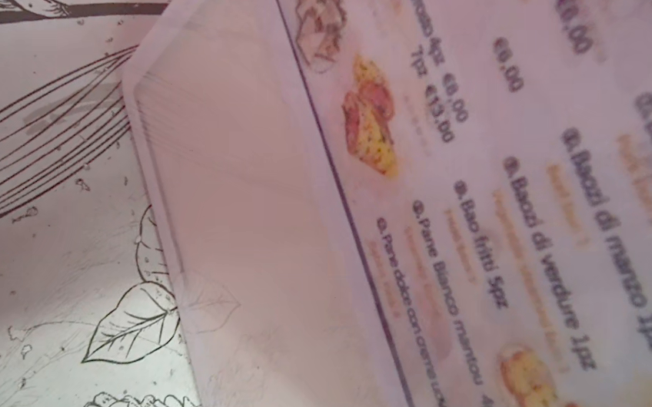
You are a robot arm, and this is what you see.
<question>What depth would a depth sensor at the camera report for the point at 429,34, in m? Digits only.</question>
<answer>0.102</answer>
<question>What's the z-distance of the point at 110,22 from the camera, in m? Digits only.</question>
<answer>0.228</answer>
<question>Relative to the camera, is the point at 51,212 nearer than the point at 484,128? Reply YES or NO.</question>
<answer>NO</answer>
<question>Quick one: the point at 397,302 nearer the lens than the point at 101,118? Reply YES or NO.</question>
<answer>YES</answer>
